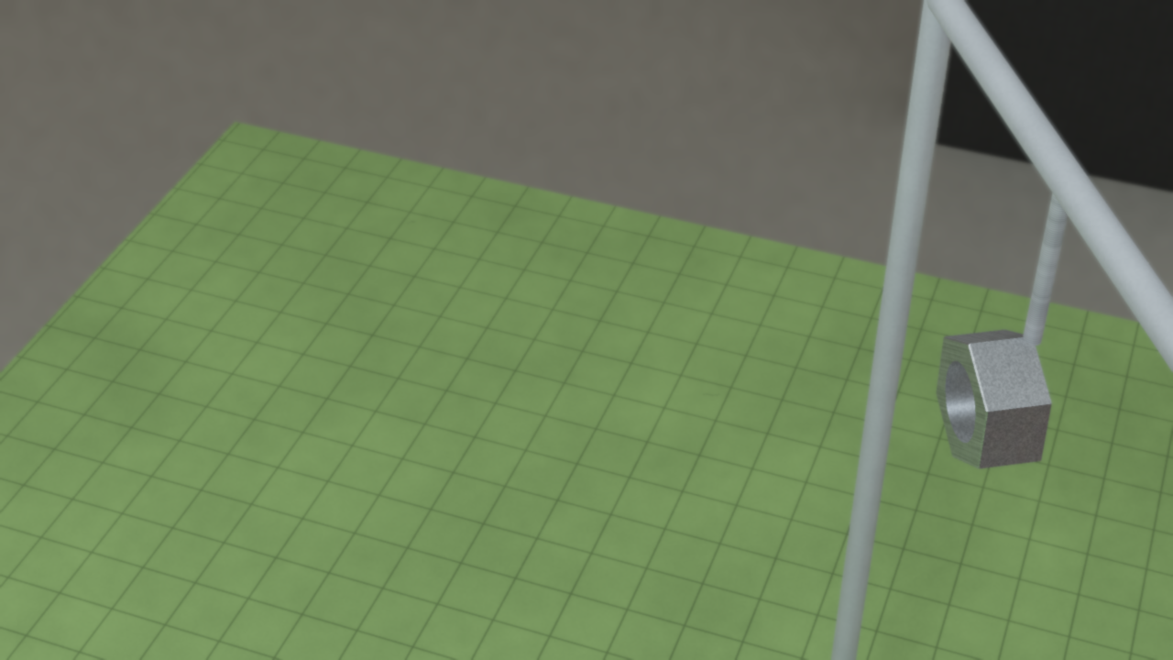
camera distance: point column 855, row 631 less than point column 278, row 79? Yes
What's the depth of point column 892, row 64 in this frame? Approximately 7.9 feet
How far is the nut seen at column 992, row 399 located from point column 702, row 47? Approximately 6.9 feet
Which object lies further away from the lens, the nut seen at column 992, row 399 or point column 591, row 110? Point column 591, row 110
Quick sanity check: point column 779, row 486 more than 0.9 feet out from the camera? Yes
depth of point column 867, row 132 Approximately 7.5 feet
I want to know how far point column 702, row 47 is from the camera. Approximately 8.0 feet
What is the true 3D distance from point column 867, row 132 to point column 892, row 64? Approximately 0.5 feet
